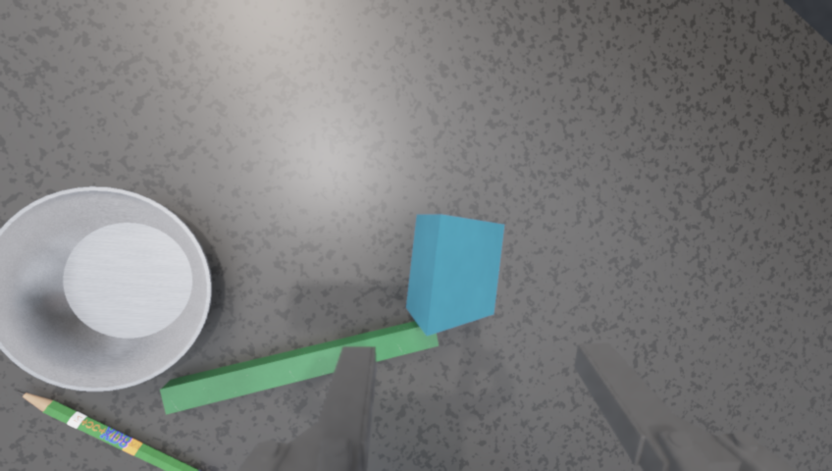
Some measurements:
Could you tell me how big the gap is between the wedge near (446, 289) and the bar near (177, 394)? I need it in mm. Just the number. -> 6
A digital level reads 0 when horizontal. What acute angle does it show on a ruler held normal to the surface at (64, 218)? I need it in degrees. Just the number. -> 33
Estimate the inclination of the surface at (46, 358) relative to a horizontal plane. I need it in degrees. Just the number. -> 68
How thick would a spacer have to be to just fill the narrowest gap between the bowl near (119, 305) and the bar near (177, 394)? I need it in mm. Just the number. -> 20
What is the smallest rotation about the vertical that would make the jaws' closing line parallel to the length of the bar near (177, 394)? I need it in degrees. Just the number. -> 10
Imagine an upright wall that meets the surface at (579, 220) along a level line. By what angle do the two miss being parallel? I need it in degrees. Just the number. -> 90
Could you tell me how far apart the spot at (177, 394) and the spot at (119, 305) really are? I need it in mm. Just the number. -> 72
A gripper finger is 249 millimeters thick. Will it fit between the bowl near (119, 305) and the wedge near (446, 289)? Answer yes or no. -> No.
